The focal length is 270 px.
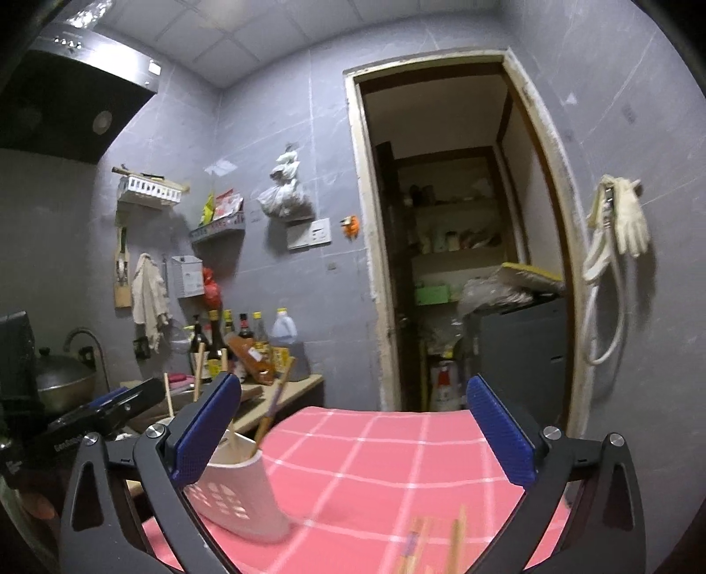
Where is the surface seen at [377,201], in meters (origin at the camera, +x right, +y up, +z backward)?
(0.096, 0.329, -0.912)

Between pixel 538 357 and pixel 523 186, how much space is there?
113.5 cm

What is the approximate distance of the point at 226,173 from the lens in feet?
3.635

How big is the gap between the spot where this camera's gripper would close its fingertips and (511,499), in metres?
0.306

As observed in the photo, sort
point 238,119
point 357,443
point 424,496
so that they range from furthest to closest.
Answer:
point 238,119 > point 357,443 > point 424,496

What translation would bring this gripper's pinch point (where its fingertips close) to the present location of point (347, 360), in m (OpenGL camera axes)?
(-0.013, -0.190, -0.798)

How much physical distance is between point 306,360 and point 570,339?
3.210 ft

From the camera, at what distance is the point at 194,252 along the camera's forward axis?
1.057 metres

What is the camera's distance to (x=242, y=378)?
900 mm

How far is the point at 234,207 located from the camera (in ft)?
3.326

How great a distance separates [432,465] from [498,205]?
2.027m

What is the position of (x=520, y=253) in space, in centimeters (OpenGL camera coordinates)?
(128.2, 31.1, -174.4)

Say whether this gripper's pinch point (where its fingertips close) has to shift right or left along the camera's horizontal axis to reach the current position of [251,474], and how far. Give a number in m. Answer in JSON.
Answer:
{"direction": "left", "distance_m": 0.099}

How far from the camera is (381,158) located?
1672 mm

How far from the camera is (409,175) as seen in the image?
211.0 cm

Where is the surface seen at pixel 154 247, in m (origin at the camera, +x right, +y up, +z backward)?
(-0.771, 0.188, -0.852)

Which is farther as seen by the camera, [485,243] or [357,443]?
[485,243]

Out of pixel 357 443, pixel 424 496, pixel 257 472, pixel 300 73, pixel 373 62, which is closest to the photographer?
pixel 257 472

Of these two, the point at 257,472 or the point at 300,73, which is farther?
the point at 300,73

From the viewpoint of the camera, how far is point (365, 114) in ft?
3.115

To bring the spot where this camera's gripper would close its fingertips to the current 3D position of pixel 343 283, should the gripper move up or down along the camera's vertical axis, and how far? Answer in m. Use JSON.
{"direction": "up", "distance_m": 0.076}

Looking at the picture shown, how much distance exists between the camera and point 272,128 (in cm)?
101.7

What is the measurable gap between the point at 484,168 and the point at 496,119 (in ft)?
1.536

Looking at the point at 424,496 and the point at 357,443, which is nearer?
the point at 424,496

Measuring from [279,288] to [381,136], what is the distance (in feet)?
5.188

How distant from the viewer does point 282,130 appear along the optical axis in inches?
39.32

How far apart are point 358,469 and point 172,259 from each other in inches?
40.05
